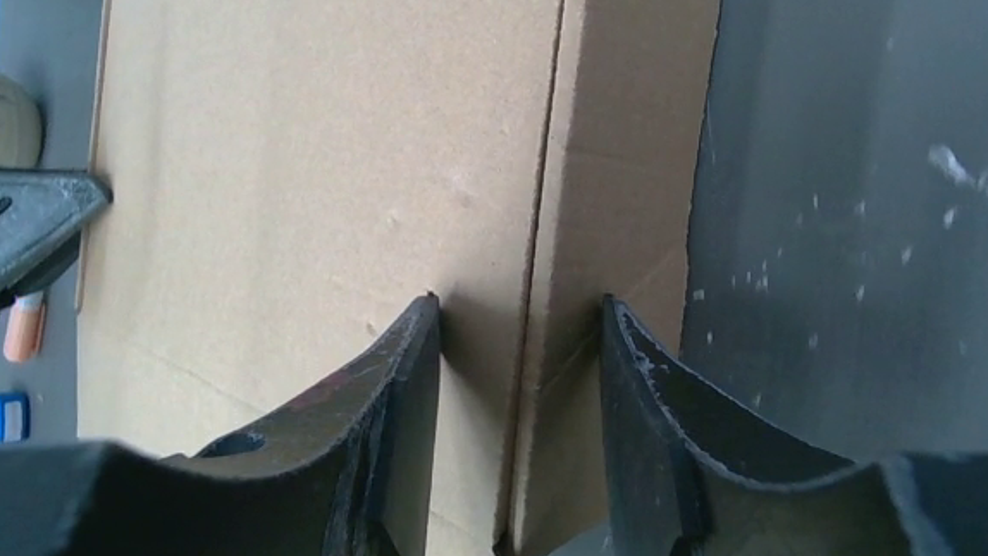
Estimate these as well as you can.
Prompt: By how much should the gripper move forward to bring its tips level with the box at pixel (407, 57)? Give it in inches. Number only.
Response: 2.1

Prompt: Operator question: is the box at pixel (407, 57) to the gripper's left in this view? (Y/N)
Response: Y.

